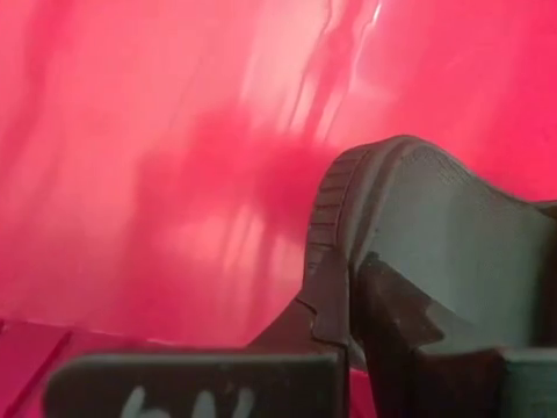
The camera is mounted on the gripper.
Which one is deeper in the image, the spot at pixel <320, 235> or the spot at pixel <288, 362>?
spot at pixel <320, 235>
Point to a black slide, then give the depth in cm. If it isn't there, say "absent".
<460, 256>, 17.6cm
